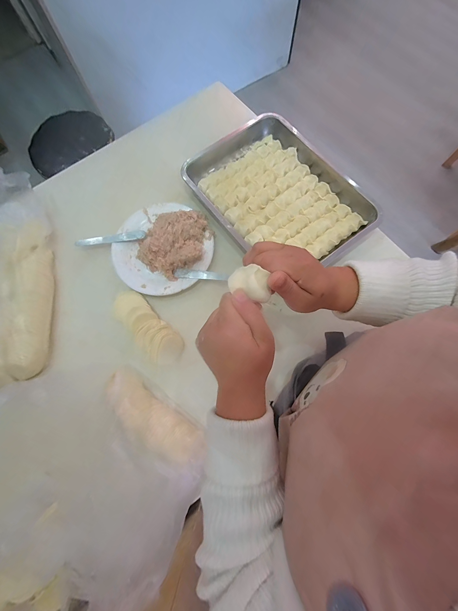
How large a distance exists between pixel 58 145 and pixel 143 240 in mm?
695

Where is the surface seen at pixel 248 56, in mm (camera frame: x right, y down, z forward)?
(130, -1674, 1603)

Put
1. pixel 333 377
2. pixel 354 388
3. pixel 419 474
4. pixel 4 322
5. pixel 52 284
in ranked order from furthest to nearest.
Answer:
pixel 52 284 → pixel 4 322 → pixel 333 377 → pixel 354 388 → pixel 419 474

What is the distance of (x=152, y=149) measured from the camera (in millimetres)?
621

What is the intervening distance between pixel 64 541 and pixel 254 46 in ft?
7.94

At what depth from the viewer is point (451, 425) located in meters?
0.16

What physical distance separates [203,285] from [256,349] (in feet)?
1.05

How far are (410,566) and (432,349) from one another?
142 mm

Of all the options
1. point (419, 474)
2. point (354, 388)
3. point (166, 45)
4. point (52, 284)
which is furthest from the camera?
point (166, 45)

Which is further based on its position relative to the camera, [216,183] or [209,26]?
[209,26]

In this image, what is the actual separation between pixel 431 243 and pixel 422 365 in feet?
5.10

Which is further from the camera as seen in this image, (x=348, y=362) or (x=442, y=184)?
(x=442, y=184)

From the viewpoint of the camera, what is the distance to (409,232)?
4.471 feet

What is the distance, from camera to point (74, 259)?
0.54m

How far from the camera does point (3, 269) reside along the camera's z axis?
1.511 ft

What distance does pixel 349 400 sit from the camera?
8.44 inches

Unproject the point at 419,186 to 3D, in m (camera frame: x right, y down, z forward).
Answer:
(1.155, -0.721, 1.448)

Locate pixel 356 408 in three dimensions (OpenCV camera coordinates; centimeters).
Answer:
(10.9, 8.8, 20.5)

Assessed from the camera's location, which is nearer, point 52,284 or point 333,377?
point 333,377

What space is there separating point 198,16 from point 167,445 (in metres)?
2.06

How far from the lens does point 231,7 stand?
1.35 metres

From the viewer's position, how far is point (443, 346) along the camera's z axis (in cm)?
19.1

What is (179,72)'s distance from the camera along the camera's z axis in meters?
1.48
